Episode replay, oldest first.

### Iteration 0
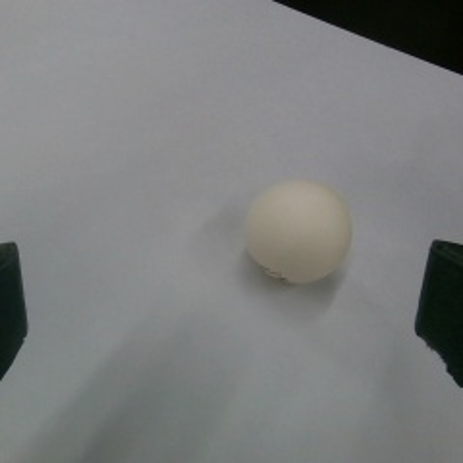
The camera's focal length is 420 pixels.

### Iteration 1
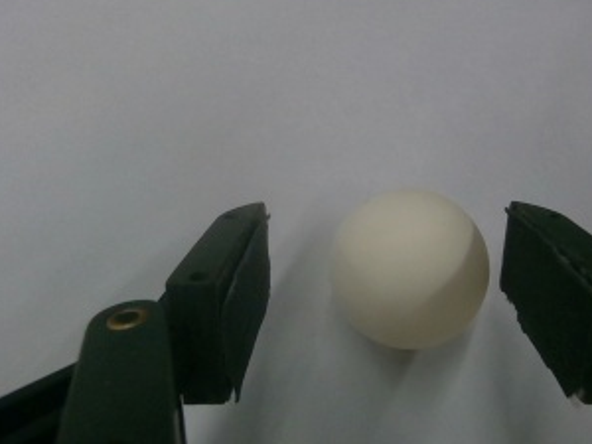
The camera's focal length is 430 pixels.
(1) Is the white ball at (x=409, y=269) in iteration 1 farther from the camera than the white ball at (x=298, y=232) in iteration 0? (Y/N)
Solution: N
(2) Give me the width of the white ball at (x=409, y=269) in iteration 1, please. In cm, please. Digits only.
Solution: 3.3
